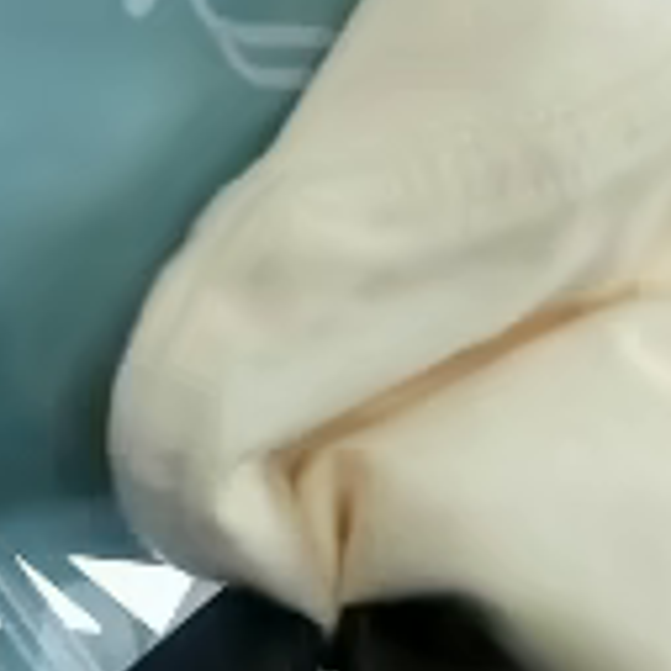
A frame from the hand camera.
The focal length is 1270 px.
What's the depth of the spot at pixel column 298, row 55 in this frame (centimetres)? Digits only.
14.1
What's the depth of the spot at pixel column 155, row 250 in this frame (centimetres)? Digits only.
14.1
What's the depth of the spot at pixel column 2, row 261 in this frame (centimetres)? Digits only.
12.9
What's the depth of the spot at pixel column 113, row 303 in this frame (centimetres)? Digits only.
14.0
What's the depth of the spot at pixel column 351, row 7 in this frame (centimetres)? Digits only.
14.3
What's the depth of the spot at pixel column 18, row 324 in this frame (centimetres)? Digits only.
13.4
